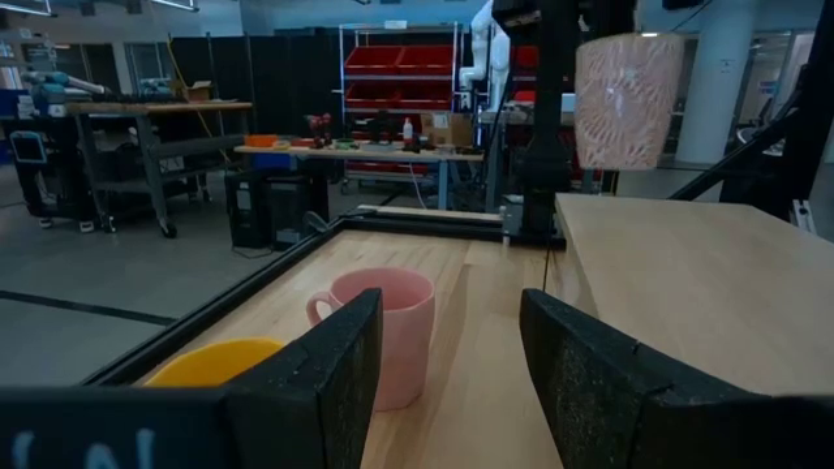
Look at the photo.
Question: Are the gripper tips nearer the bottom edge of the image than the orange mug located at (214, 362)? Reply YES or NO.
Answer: NO

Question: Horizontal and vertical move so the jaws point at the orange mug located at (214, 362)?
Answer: Left by 14.0 cm; down by 10.9 cm

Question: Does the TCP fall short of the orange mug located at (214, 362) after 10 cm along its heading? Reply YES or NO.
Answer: YES

